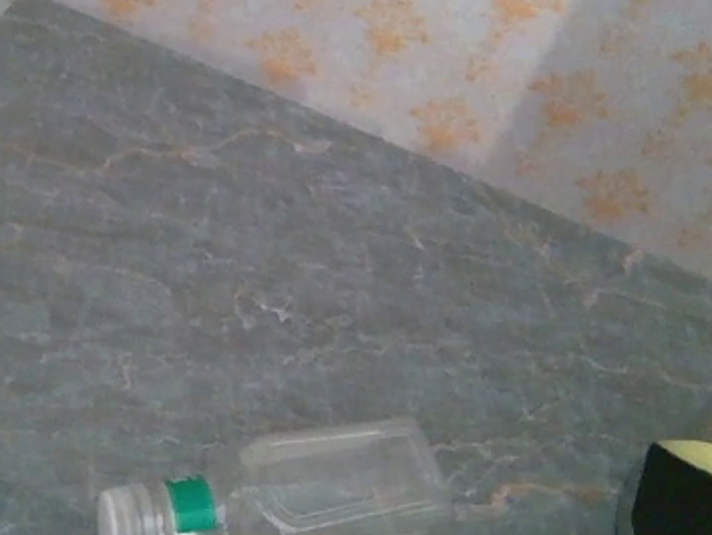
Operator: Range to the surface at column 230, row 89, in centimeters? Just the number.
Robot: 63.0
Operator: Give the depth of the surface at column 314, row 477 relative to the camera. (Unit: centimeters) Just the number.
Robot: 37.9
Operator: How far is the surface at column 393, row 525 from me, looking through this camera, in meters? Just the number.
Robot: 0.386
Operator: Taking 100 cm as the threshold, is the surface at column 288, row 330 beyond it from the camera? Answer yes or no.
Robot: no
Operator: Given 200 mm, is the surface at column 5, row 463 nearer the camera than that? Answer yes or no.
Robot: no
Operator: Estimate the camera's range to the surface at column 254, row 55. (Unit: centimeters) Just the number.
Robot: 62.9
